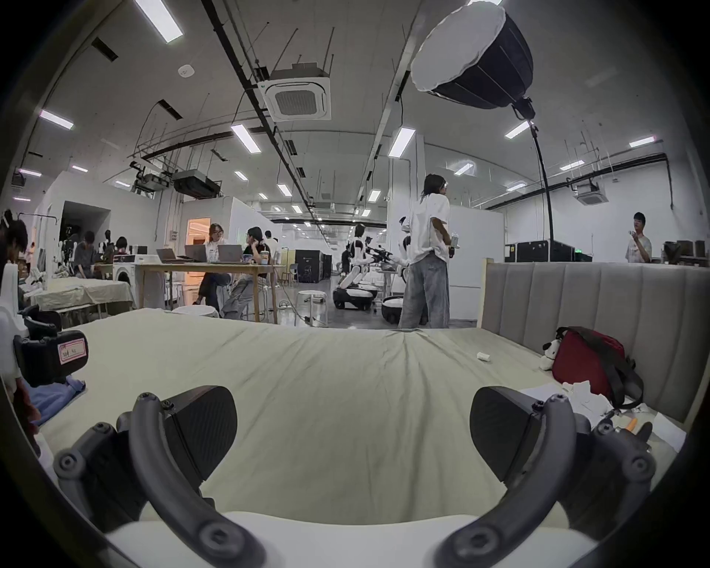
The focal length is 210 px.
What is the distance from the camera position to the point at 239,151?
19.762ft

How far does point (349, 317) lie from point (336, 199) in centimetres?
684.4

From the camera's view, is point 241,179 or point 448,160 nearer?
point 448,160

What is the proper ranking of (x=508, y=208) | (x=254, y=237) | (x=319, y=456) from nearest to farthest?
(x=319, y=456)
(x=254, y=237)
(x=508, y=208)

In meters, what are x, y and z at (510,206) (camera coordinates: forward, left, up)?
(6.168, -5.822, 2.906)

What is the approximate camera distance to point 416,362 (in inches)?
23.66

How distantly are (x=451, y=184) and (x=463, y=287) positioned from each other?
6.390 m

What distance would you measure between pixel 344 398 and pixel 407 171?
6437 mm

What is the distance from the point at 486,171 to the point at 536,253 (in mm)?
5213

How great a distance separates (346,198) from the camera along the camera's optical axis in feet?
28.031

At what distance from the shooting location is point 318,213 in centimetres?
867.4

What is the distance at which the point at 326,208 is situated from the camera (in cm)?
849.4

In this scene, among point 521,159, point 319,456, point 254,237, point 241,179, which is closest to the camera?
point 319,456

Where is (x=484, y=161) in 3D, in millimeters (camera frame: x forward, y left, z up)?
(5913, -4773, 4530)

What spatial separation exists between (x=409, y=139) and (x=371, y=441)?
178.63 inches

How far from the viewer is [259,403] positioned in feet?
1.156

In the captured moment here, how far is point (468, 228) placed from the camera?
277.0 cm

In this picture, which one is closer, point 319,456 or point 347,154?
point 319,456

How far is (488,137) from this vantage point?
447.4 centimetres

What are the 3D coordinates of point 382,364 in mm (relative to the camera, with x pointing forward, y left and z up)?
(596, -83, -238)

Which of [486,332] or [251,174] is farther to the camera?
[251,174]

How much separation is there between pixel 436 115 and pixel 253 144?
465.4cm

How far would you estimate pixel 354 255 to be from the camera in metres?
3.631
